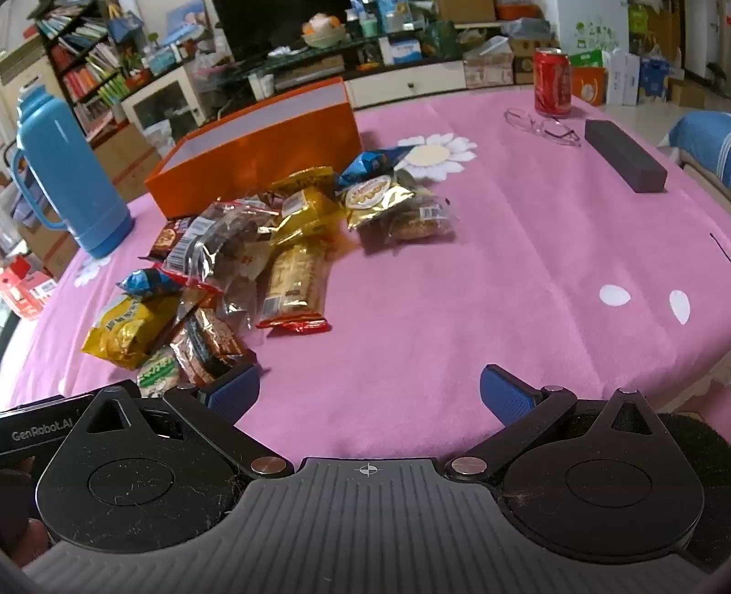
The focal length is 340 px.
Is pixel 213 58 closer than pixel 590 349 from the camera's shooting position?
No

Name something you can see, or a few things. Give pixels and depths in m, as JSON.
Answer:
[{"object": "dark case", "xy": [624, 156], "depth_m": 0.298}, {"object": "red-ended bar", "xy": [295, 288], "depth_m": 0.271}, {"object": "red can", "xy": [553, 82], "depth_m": 0.406}]

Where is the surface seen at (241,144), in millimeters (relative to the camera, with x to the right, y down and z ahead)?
(-151, -163, 352)

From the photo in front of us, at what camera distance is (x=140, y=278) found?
27.6 centimetres

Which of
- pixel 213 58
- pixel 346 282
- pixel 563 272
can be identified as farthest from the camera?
pixel 213 58

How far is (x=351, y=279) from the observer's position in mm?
296

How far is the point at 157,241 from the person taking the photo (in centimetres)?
32.9

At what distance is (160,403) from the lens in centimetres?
7.4

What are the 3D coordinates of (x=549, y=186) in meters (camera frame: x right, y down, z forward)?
(0.194, -0.108, 0.329)

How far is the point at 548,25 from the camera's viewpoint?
1.171 metres

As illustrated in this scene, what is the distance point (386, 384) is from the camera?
0.223 meters

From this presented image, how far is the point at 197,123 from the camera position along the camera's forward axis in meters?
1.545

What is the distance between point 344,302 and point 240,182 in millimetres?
226

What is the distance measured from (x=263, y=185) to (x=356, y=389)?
285mm

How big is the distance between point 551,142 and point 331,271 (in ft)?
1.139

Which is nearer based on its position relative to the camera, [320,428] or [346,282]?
[320,428]

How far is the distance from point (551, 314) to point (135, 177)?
179.5cm

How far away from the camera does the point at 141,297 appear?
0.289 m
